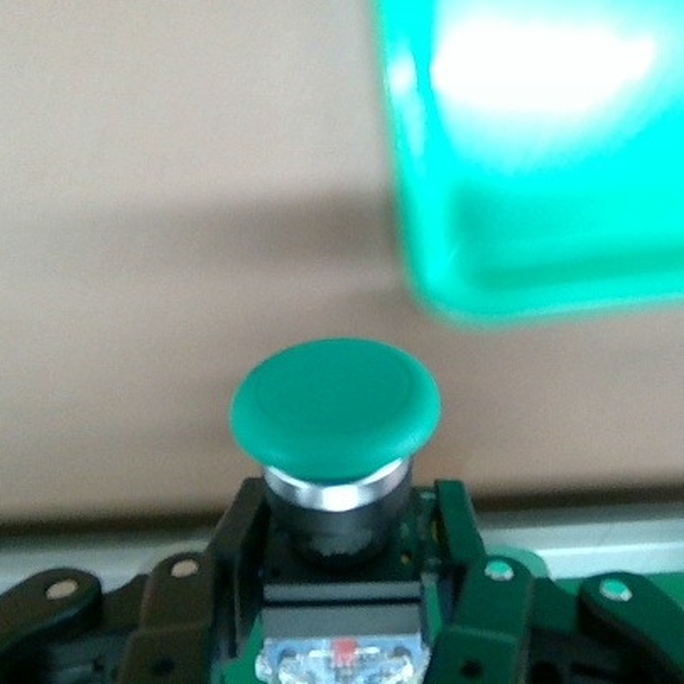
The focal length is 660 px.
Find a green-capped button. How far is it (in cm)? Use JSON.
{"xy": [331, 409], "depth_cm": 12.4}
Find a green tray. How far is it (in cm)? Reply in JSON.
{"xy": [661, 83], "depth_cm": 26.1}
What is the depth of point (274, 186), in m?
0.272
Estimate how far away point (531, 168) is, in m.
0.268
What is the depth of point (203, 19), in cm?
25.9
